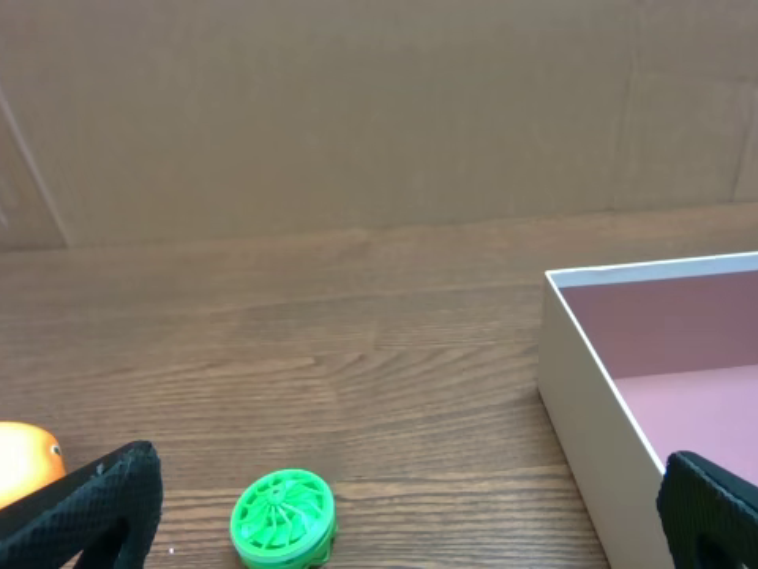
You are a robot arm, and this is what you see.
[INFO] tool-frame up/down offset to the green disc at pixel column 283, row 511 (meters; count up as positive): -0.14
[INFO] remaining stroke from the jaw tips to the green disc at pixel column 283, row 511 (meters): 0.11
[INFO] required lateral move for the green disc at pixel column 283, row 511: left
